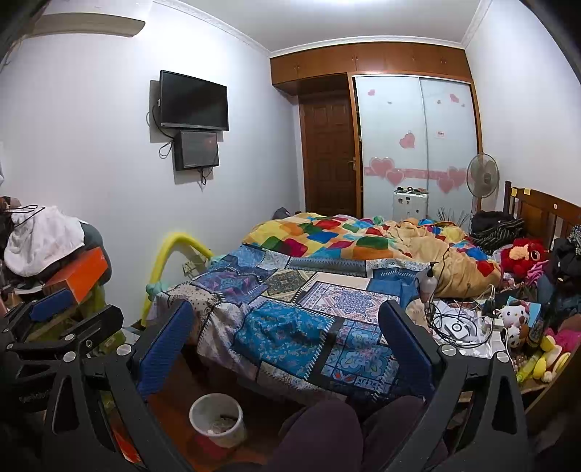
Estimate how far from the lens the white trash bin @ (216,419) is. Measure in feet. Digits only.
2.1
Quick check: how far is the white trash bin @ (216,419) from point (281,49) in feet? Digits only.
11.6
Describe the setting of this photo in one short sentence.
It is a cluttered bedroom with white walls and a bed in the middle.
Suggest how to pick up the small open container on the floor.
Grip its rim and keep it upright.
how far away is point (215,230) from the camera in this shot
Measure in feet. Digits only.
6.0
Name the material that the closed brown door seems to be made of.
Wood
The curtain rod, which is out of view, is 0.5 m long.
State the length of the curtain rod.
0.5 m
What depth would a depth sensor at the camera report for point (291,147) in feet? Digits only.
10.1
